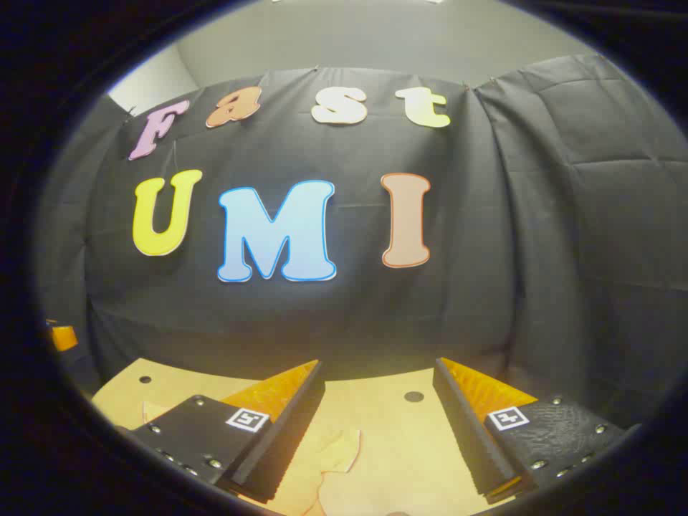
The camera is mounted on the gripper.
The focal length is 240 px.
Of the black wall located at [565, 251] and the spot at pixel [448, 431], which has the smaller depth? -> The spot at pixel [448, 431] sits closer.
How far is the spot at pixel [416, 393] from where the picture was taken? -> 49.5 centimetres from the camera.
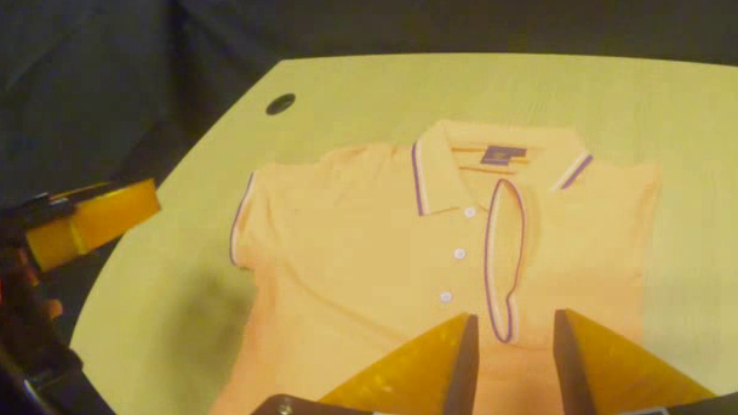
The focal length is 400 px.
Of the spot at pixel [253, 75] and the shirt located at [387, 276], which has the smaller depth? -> The shirt located at [387, 276] sits closer.
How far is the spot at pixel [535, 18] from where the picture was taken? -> 41.5 centimetres from the camera.
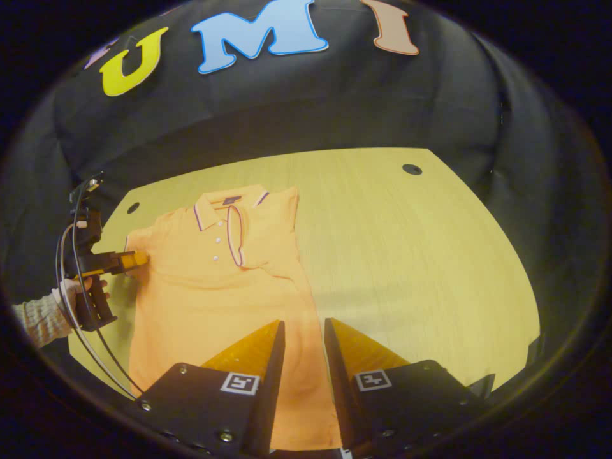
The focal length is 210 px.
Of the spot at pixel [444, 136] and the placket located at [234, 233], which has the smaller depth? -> The placket located at [234, 233] sits closer.
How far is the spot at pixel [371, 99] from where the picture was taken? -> 44.3 centimetres from the camera.
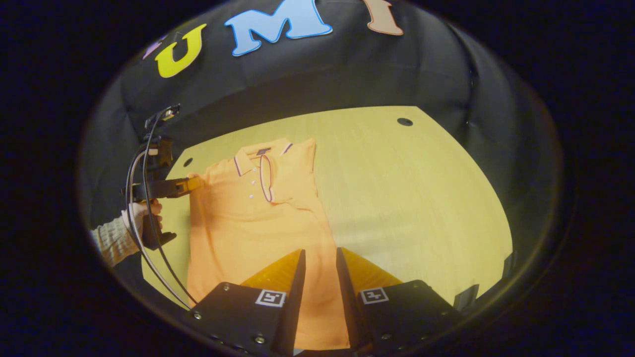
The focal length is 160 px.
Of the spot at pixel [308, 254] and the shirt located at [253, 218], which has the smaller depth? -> The spot at pixel [308, 254] sits closer.
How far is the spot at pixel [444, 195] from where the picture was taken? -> 23.0 centimetres from the camera.
